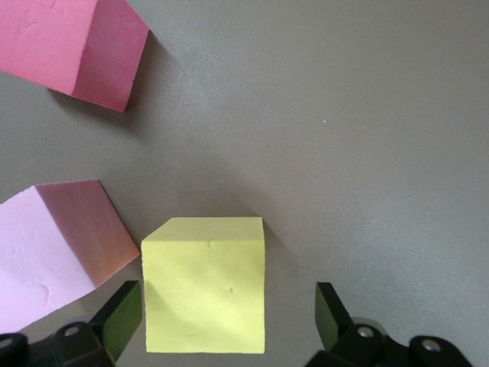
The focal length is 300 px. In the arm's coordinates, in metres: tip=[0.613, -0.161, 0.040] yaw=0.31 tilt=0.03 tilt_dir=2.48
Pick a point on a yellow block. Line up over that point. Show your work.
Yellow block: pixel (204, 284)
Going straight down, the gripper lands at: (228, 298)
Gap right in the image ≈ -0.010 m
Gap up in the image ≈ 0.014 m
Image right, in the arm's axes = (cos(yaw), sin(yaw)) = (cos(0.31), sin(0.31)) = (0.952, 0.305)
Image up, in the arm's axes = (-sin(yaw), cos(yaw)) = (-0.305, 0.952)
Move = gap right × image right + gap up × image up = -0.010 × (0.952, 0.305) + 0.014 × (-0.305, 0.952) = (-0.014, 0.010) m
Target = tip + move = (0.613, -0.161) + (-0.014, 0.010) = (0.599, -0.151) m
Distance to move = √((-0.014)² + 0.010²) = 0.017 m
Lined up to begin with (within 0.02 m)? 0.017 < 0.02, so yes
